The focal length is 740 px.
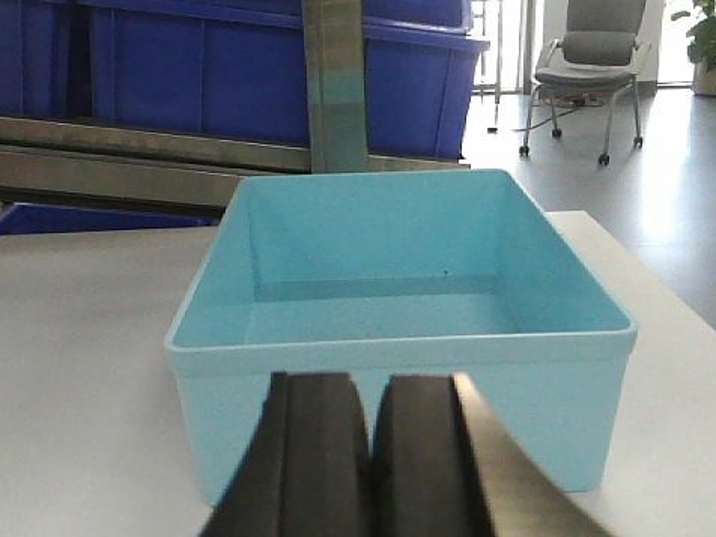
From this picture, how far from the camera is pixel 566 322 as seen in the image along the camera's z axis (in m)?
0.483

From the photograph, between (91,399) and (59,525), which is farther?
(91,399)

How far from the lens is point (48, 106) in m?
0.878

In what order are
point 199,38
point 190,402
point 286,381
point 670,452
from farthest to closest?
point 199,38, point 670,452, point 190,402, point 286,381

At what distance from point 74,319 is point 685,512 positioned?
0.481 m

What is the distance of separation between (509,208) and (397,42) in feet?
1.048

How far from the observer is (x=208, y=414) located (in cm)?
39.5

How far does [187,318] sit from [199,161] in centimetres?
49.8

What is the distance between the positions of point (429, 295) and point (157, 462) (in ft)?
0.913

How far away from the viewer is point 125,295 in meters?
0.676

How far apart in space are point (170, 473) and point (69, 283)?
0.306 metres

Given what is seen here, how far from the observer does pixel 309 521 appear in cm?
8.2

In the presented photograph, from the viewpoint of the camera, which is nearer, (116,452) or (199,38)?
(116,452)

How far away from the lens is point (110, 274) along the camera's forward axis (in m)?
0.717

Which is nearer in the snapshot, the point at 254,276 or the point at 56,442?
the point at 56,442

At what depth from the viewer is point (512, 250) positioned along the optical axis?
2.037 ft

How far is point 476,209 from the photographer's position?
0.664 meters

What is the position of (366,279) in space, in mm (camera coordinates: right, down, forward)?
(8, 10, 683)

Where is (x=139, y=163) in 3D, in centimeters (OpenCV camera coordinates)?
(-24.9, -12.0, 84.7)

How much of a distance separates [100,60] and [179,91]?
9.5 cm

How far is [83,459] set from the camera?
472mm

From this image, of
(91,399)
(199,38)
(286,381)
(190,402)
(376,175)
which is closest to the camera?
(286,381)

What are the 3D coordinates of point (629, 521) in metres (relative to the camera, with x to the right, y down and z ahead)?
(0.147, 0.136, 0.411)
